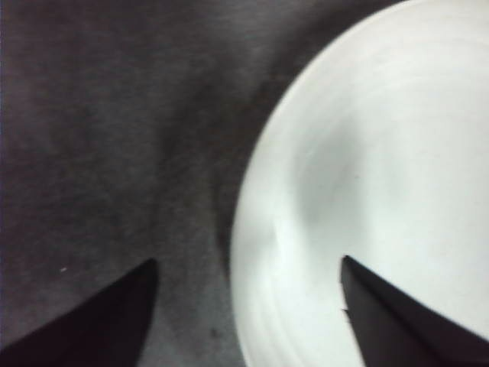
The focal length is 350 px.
Query: Check: the white plate at column 369, row 167 lies to the left of the end effector? Yes or no?
Result: No.
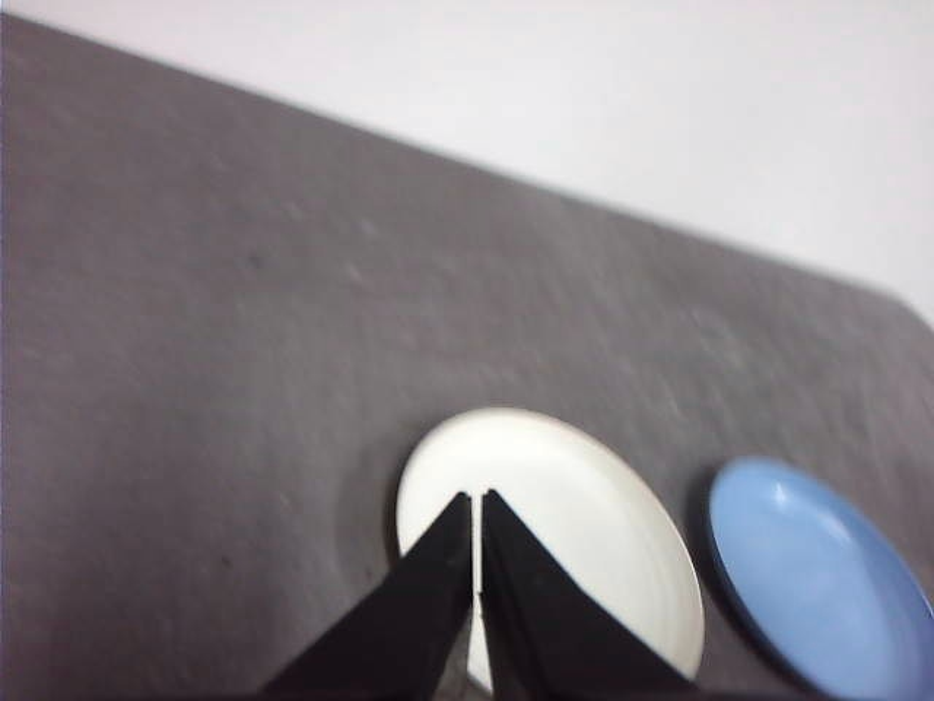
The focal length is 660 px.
Query: Check: the white plate at column 581, row 500 lies to the left of the end effector? Yes or no?
Result: No.
